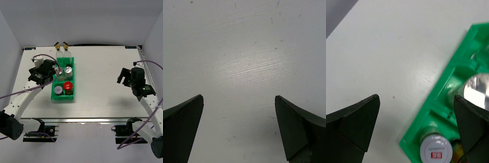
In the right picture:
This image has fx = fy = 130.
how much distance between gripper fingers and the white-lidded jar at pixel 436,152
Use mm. 145 millimeters
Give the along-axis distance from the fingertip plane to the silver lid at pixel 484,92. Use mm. 37 millimeters
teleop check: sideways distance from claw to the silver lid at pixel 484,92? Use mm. right: 103 millimeters
